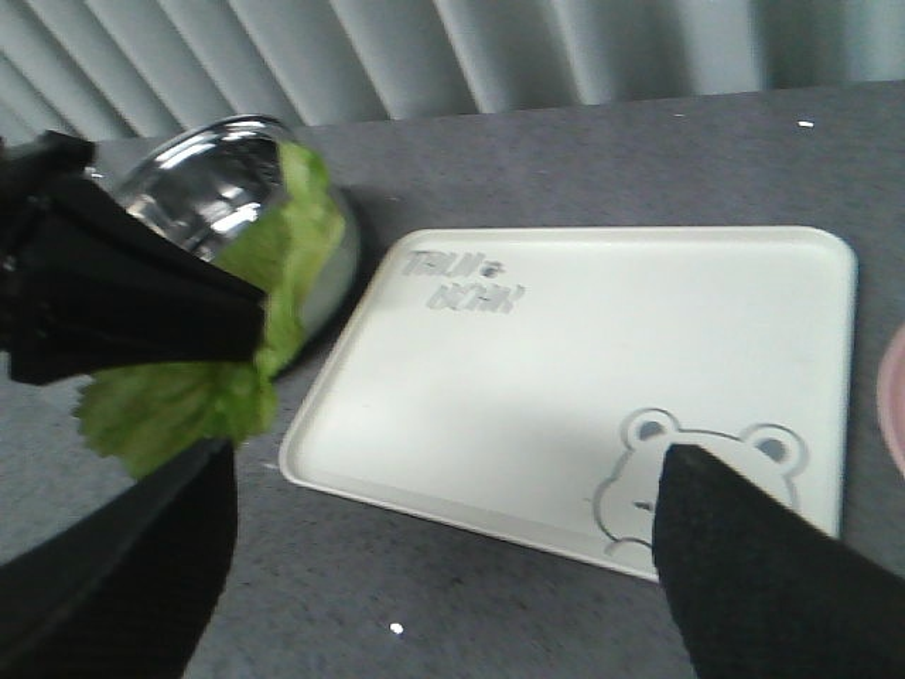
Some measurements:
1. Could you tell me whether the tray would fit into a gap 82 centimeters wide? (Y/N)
Y.
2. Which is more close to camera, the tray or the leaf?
The leaf.
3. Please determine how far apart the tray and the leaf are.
About 33.9 centimeters.
